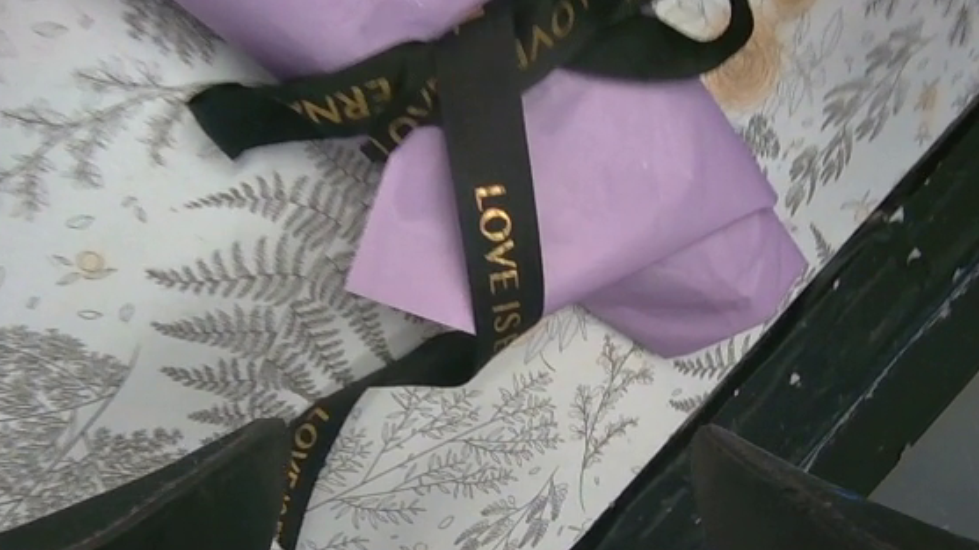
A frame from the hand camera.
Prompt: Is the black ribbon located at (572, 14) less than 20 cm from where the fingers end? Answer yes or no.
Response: Yes.

